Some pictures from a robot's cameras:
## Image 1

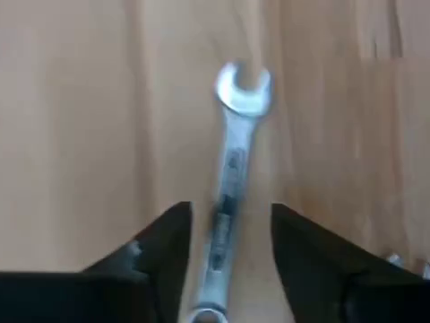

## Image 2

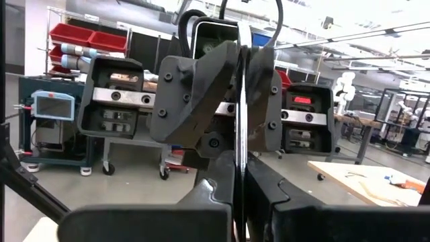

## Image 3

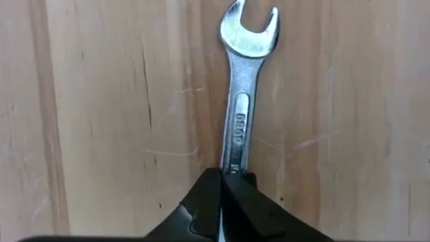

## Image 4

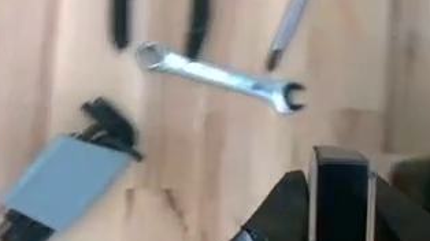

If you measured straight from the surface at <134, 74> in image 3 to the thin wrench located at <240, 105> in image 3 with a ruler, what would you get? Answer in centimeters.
approx 3.9 cm
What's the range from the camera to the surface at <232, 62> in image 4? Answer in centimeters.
29.5 cm from the camera.
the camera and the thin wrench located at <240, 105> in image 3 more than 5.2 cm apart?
yes
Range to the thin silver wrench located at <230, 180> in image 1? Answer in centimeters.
Looks like 12.1 cm.
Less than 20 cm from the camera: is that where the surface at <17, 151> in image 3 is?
yes
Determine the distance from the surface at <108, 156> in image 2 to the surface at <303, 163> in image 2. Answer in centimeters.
It comes to 302.1 cm.
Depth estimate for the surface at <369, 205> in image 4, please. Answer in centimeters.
Depth: 8.1 cm.
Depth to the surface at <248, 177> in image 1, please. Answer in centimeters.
About 12.1 cm.
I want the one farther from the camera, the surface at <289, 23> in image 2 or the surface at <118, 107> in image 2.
Farther: the surface at <289, 23> in image 2
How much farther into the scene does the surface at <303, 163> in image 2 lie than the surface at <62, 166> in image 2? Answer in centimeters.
Looks like 153.2 cm.
